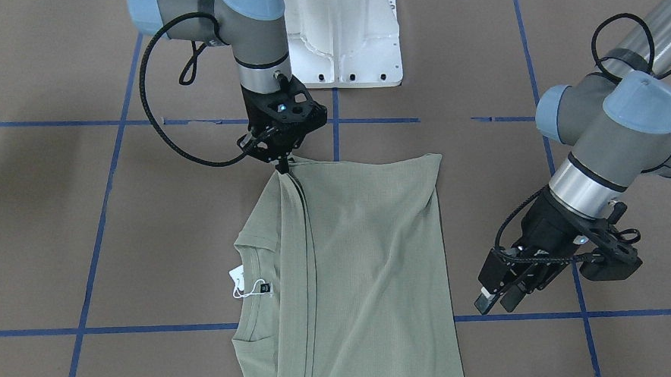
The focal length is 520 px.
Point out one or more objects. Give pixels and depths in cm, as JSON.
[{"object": "olive green long-sleeve shirt", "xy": [347, 340], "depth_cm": 80.6}, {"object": "white shirt neck tag", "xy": [237, 275], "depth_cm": 85.2}]
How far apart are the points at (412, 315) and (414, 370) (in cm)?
8.9
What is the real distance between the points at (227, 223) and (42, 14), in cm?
63.9
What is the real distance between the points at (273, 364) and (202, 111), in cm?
51.3
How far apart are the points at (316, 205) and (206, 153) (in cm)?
23.6
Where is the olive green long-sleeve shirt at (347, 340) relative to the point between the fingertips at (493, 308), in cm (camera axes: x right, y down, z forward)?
-20.3, 5.9, 9.3
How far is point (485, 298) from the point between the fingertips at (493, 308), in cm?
4.4
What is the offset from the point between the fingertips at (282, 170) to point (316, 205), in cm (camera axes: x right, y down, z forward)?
5.7, 6.1, 0.3
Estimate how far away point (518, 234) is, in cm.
91.7
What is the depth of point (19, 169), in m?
0.919
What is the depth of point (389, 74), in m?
1.030
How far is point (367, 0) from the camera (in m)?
0.979
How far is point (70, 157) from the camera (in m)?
0.939
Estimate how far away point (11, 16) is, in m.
1.072
